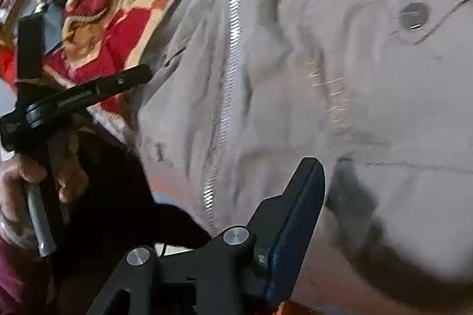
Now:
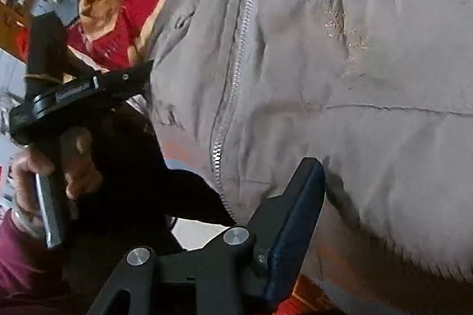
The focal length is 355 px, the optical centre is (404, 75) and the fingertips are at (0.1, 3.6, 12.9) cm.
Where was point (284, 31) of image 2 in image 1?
[270, 80]
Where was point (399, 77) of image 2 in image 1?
[378, 130]
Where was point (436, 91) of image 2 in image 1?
[412, 144]
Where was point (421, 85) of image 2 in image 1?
[398, 138]
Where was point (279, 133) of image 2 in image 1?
[267, 176]
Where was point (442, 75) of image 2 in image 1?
[417, 129]
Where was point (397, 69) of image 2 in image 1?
[377, 122]
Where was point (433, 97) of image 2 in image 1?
[409, 150]
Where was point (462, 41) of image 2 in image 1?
[436, 97]
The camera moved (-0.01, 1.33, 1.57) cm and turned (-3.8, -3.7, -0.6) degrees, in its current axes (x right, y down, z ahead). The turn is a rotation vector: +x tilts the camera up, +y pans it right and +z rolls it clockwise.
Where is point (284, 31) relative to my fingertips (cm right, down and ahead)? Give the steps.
Match in image 1: (270, 80)
Lens distortion: too large to triangulate
Depth ≈ 18.3 cm
Right of the camera ≈ -6.5 cm
Down from the camera ≈ -2.4 cm
From the fingertips = (right, down, depth) - fingertips = (-6.5, -2.4, 18.3) - (0.1, 3.6, 12.9) = (-6.6, -6.0, 5.4) cm
Is that point where the fingertips would close? no
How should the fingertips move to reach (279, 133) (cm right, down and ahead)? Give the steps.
Match in image 1: (267, 176)
Lens distortion: too large to triangulate
Depth ≈ 16.2 cm
Right of the camera ≈ -6.1 cm
Down from the camera ≈ 2.8 cm
From the fingertips = (right, down, depth) - fingertips = (-6.1, 2.8, 16.2) - (0.1, 3.6, 12.9) = (-6.2, -0.8, 3.3) cm
Is that point where the fingertips would close? no
